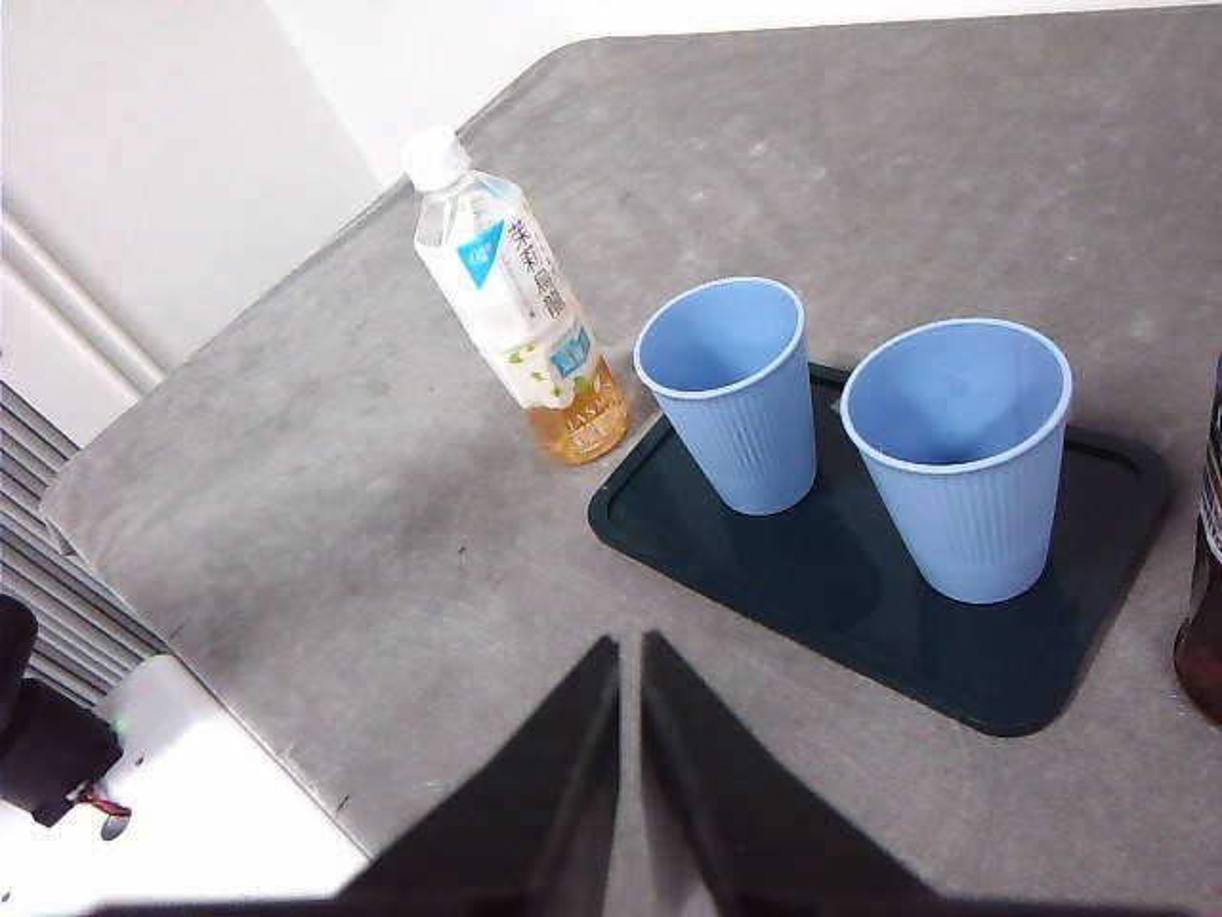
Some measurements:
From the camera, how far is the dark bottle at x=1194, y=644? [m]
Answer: 0.308 m
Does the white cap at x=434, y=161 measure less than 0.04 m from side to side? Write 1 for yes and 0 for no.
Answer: 1
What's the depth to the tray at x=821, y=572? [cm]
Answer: 42.0 cm
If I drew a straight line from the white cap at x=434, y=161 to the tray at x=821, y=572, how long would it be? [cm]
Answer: 27.3 cm
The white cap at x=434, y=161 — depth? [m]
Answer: 0.415 m
